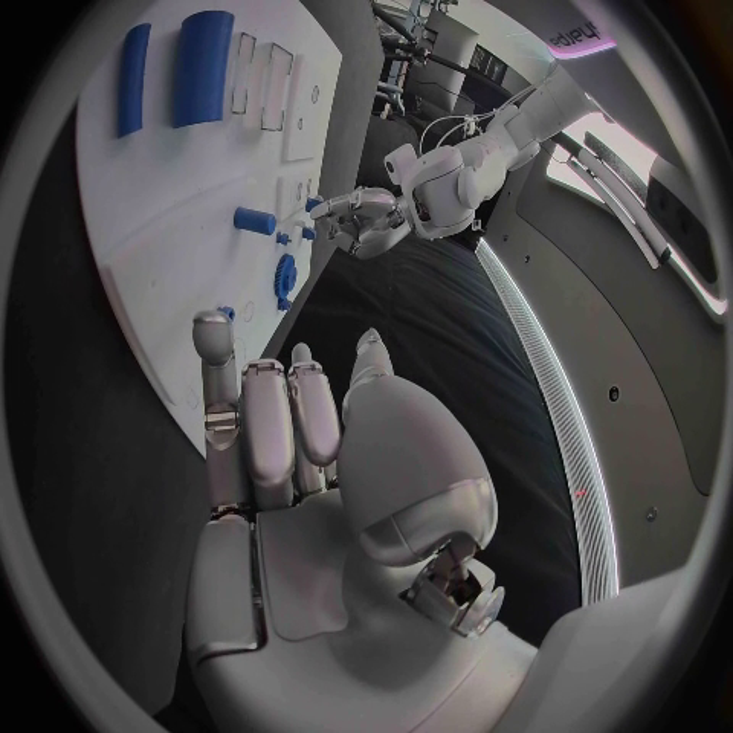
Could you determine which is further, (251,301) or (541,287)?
(541,287)

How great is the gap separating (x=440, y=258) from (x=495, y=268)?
91.4 centimetres

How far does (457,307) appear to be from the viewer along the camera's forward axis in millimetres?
1485

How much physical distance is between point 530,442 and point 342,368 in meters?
1.18

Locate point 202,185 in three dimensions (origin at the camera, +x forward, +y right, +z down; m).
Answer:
(0.102, -0.117, -0.107)

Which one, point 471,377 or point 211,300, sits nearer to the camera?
point 211,300

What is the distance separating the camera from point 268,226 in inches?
5.74

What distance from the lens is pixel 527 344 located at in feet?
4.94

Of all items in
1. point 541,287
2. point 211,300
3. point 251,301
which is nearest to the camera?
point 211,300

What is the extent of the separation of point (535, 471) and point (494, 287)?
1861mm

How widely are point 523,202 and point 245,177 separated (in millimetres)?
3019

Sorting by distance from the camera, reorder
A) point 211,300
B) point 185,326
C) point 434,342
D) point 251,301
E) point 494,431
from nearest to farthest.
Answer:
point 185,326, point 211,300, point 251,301, point 494,431, point 434,342

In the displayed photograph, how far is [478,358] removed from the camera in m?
1.23

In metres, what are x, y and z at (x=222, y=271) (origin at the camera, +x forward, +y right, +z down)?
(0.149, -0.121, -0.067)

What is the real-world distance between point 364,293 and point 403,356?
401mm

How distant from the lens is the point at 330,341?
0.94m

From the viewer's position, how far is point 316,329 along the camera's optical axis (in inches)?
37.51

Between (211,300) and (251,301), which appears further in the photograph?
(251,301)

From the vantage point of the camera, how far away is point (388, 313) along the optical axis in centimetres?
116.5

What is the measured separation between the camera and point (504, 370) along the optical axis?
1.26 meters

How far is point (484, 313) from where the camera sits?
161.3 centimetres

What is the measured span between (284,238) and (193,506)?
1.009 feet

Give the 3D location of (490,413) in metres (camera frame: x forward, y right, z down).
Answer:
(1.008, 0.728, 0.208)
